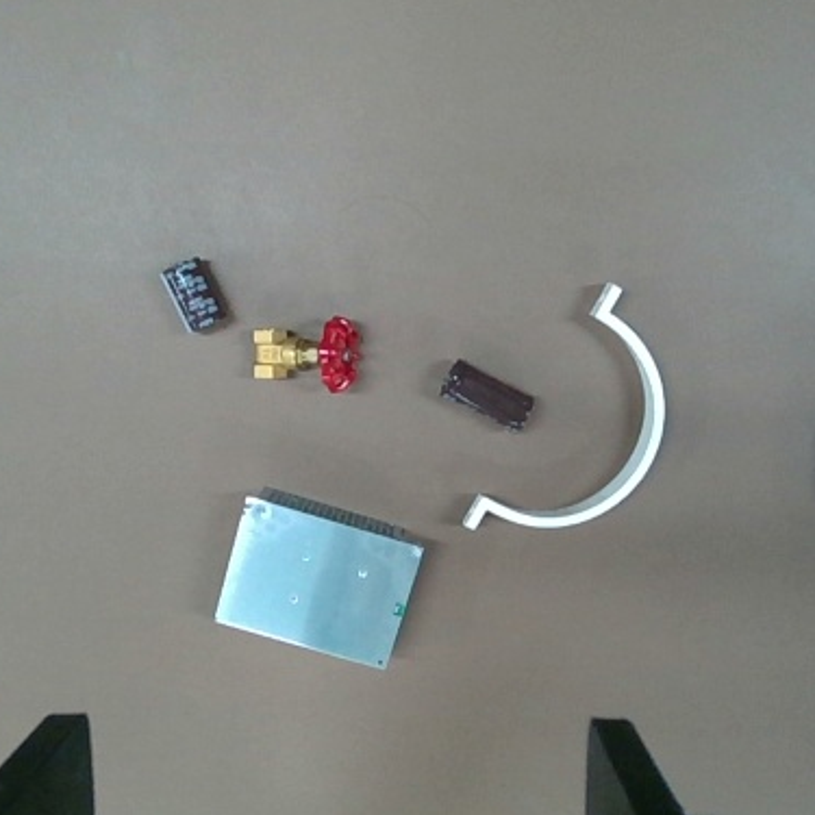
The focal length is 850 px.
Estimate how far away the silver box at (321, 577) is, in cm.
60.4
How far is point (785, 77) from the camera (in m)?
0.567
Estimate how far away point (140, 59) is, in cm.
57.7
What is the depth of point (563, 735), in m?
0.659
